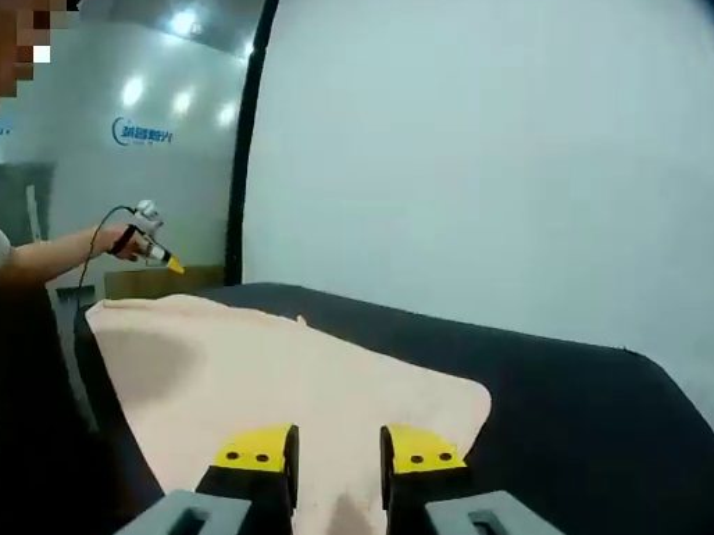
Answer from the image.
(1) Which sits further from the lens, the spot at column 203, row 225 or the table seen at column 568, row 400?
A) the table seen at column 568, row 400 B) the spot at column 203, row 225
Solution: B
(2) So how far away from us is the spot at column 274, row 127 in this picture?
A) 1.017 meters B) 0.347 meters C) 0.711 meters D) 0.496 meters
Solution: A
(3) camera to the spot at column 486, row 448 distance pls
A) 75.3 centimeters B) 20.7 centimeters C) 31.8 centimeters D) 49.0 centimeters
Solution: B
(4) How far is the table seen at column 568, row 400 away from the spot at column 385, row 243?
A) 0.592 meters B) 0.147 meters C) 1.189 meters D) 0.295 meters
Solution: A
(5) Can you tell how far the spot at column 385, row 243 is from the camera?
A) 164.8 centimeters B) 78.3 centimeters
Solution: B
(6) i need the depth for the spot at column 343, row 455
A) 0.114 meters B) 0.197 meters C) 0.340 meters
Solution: B
